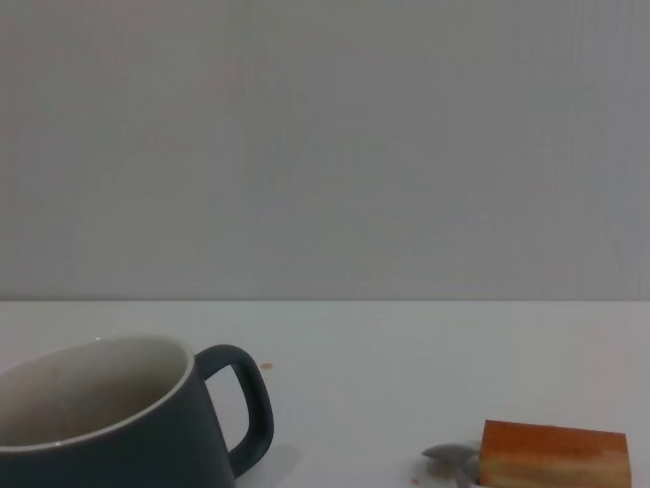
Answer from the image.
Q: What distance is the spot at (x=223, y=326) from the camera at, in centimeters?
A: Approx. 47.3 centimeters
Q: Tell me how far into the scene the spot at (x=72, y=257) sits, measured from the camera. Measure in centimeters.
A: Approx. 54.3 centimeters
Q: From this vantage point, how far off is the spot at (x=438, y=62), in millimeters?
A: Approx. 422 millimeters
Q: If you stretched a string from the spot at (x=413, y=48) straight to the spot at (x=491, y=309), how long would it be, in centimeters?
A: Approx. 19.8 centimeters
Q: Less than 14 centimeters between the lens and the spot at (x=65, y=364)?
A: No
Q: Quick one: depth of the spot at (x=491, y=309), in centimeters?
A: Approx. 46.3 centimeters
